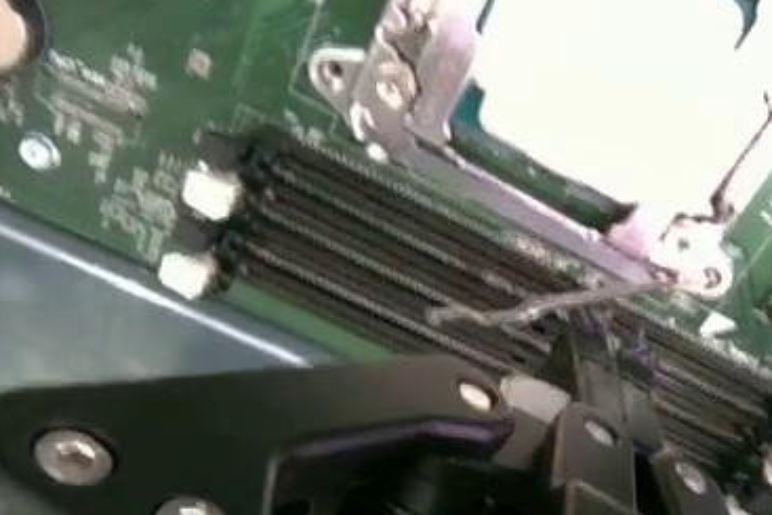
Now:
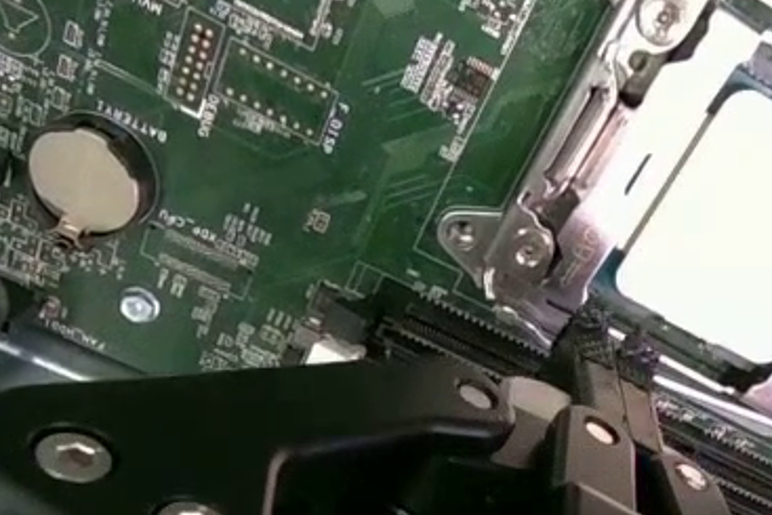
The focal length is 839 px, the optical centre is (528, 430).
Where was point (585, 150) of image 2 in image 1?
out of view
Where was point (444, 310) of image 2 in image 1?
[323, 154]
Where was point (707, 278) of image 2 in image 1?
[559, 111]
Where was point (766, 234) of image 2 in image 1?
[610, 65]
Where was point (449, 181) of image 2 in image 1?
[316, 20]
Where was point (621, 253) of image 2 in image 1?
[481, 90]
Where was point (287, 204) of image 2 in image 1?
[167, 45]
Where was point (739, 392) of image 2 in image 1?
[602, 234]
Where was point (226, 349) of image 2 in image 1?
[123, 196]
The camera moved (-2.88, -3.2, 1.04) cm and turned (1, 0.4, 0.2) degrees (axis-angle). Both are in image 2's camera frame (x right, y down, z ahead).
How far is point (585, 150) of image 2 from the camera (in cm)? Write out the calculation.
In image 1: out of view, so can't triangulate
Estimated depth: about 14.6 cm
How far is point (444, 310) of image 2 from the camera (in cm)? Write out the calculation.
In image 1: (323, 154)
Lens distortion: small
Without the rotation = (323, 154) rotated by (-1, -0.4, -0.2) degrees = (317, 170)
Disparity in y = 170 - 310 = -140 px
Pixels from centre = 170 - 430 = -260 px
Depth = (focal length * move down - pixels from centre * move ahead) / disparity = (839 * (-3.2) - (-260) * 1.04) / (-140) = (-2684.8 - (-270.4)) / (-140) = -2414.4 / (-140) = 17.2 cm
